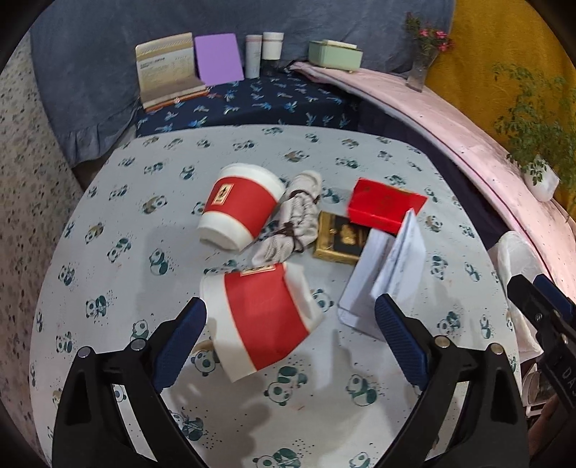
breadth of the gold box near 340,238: 5.0 centimeters
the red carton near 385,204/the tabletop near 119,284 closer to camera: the tabletop
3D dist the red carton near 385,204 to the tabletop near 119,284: 31.7 centimeters
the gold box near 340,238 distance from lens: 22.4 centimeters
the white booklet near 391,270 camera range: 15.8 centimeters
